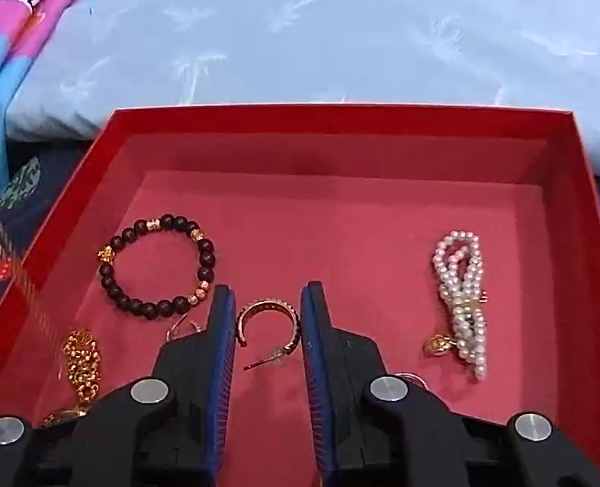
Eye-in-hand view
Operator: How far away does the surface at column 355, row 145 sit from the point where this was shot?
Robot: About 0.23 meters
Operator: how far away is the surface at column 534, row 369 from the camera in this shot
Robot: About 0.17 meters
Operator: Work out how far the surface at column 372, row 108 is from the camera's viewpoint.
Robot: About 0.21 meters
Operator: Work out how far the surface at column 258, row 42 is from the camera's viewpoint.
Robot: About 0.28 meters
Operator: depth from camera for the surface at column 529, row 228
Robot: About 0.21 meters
Operator: Tell me which of the surface at column 440, row 35 and the surface at column 86, row 385 is more distant from the lens.
Robot: The surface at column 440, row 35
